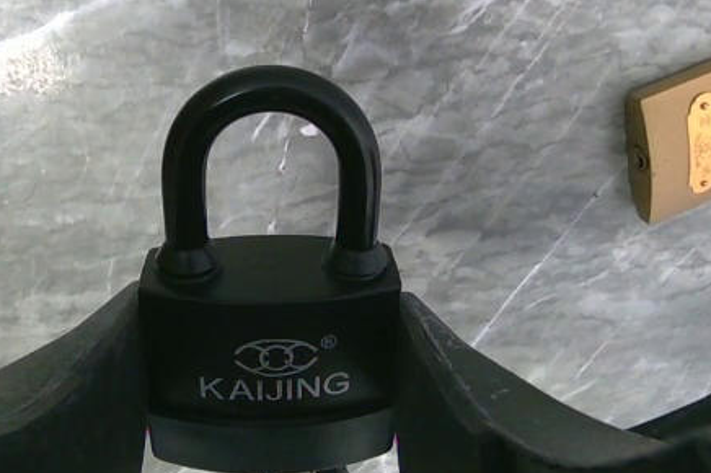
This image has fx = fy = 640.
**Question:** If this photo were flipped upside down, would the brass padlock at (x=693, y=123) appear below the black padlock at (x=269, y=328)? Format: JSON
**Answer:** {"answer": "yes"}

**Question:** Which side edge, left or right, could the brass padlock at (x=693, y=123) reach with the shorter sideways trip? Format: JSON
**Answer:** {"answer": "right"}

**Question:** Does a push to the right in the image carry the black padlock at (x=269, y=328) away from or toward the brass padlock at (x=693, y=123)? Format: JSON
**Answer:** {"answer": "toward"}

